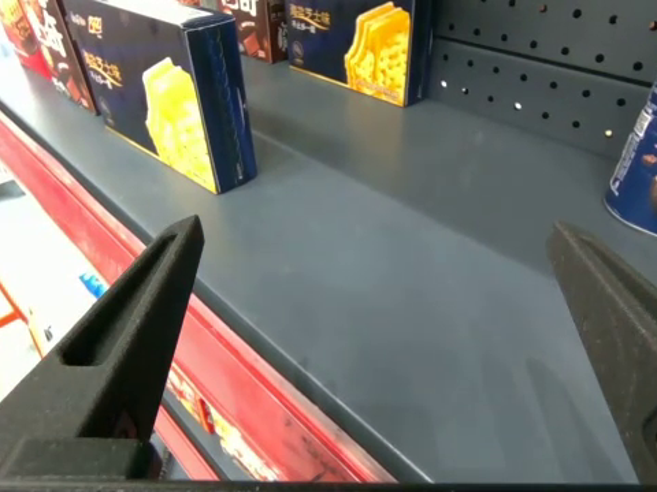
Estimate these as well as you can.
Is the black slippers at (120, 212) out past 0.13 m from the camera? I can't find the black slippers in this picture.
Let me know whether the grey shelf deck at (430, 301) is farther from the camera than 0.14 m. yes
